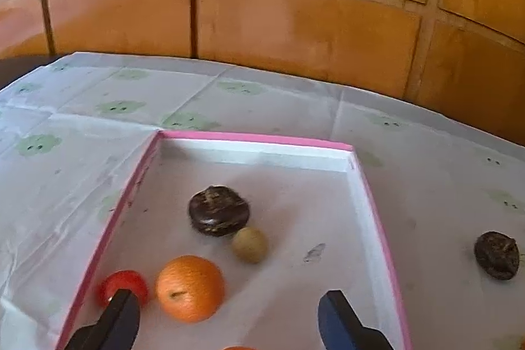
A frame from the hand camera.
the dark brown fruit at (x=219, y=210)_width	1.7 in
the red tomato at (x=125, y=279) depth	7.8 in
the small tan fruit at (x=250, y=243) - width	1.0 in
the dark brown fruit at (x=219, y=210) distance from viewpoint	9.6 in
